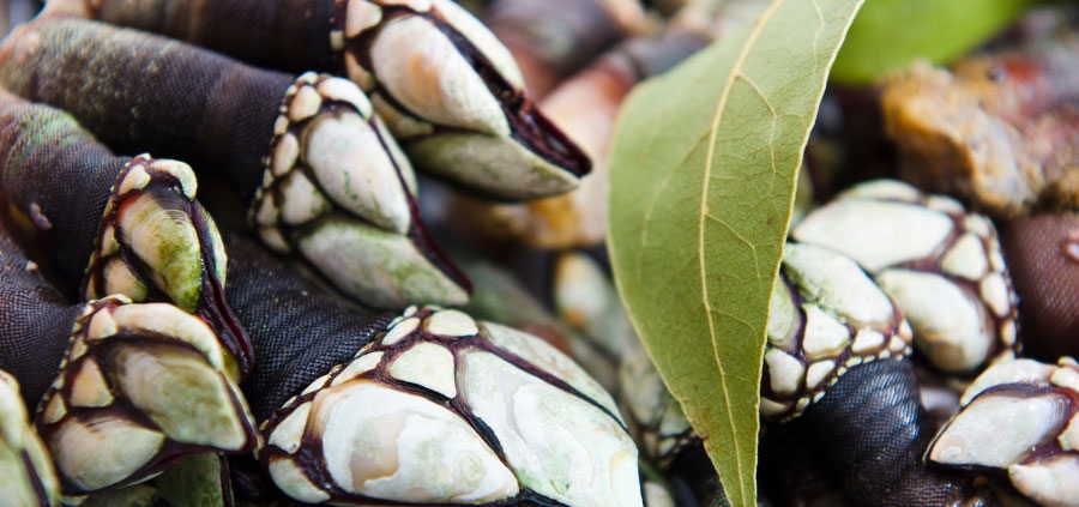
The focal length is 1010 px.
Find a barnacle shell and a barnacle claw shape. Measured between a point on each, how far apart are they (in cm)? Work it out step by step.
Barnacle shell: pixel (926, 269), depth ≈ 10.9 cm
Barnacle claw shape: pixel (349, 200), depth ≈ 9.7 cm
Difference across the image ≈ 6.0 cm
Depth difference = 10.9 - 9.7 = 1.2 cm
Straight-line distance = √(difference across the image² + depth difference²) = √(6.0² + 1.2²) = 6.1 cm
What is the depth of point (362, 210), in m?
0.098
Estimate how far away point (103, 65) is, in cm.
10.2
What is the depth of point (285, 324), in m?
0.095
